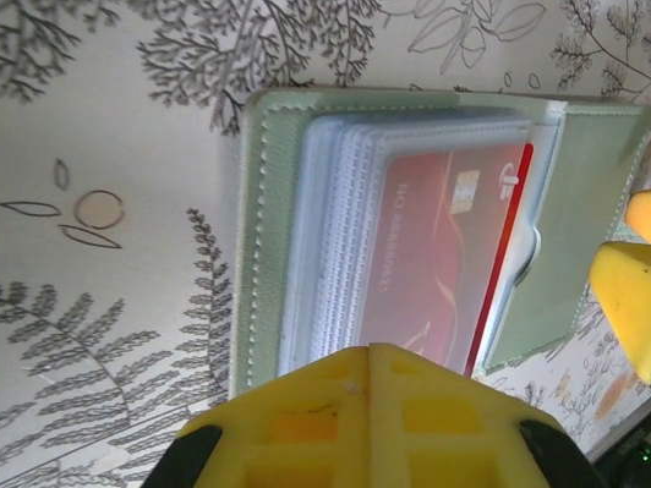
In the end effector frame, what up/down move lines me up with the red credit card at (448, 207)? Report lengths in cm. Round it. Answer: up 2
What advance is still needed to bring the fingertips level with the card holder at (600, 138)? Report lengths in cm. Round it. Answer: 9
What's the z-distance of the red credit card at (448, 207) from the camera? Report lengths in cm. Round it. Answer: 12
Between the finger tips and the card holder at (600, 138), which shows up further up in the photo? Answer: the card holder at (600, 138)
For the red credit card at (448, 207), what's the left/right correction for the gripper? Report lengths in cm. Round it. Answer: right 2
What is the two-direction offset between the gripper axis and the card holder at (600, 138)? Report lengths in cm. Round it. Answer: right 8 and up 2
